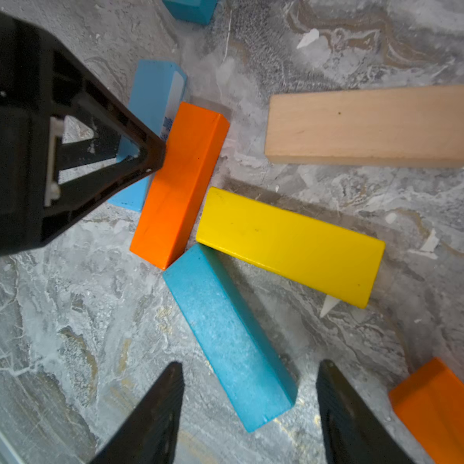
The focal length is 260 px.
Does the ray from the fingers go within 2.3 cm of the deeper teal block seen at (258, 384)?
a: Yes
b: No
b
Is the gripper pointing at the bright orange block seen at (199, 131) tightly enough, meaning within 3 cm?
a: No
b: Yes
a
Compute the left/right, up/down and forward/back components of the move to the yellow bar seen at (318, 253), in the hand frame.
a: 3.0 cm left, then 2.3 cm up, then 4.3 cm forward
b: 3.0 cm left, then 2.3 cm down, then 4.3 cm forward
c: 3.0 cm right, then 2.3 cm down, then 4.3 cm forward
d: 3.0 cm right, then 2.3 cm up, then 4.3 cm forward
d
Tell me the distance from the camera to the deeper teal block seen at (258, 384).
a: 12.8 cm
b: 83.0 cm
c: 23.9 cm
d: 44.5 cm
a
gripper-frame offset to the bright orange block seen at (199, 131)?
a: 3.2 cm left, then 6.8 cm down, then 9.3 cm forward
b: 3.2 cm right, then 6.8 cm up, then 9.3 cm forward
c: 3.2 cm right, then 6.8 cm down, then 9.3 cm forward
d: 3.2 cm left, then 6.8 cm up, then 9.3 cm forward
d
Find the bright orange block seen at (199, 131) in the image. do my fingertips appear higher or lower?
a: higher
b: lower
b
